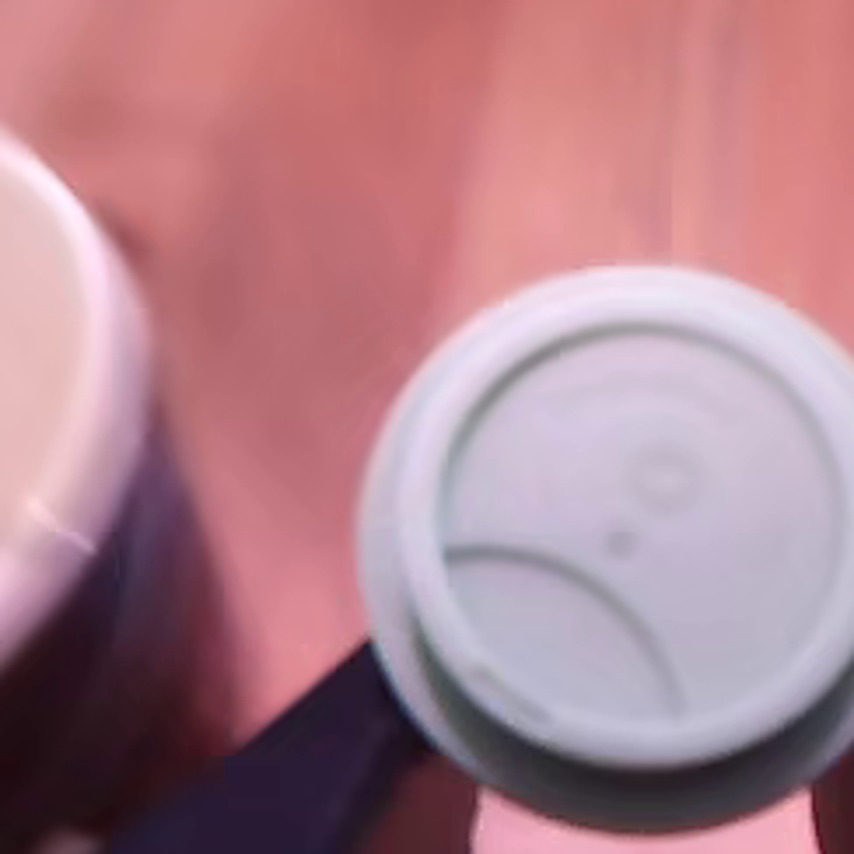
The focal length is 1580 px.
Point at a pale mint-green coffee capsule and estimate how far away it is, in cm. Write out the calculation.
Position in the image: (645, 537)
Edge pixels: (642, 267), (642, 831)
Apparent size = 831 - 267 = 564 px
Real size ≈ 3.5 cm
Depth = focal length · real size / apparent size = 1580 · 3.5 / 564 = 9.8 cm
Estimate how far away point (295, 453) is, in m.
0.244
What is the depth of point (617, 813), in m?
0.092
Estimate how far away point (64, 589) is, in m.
0.152
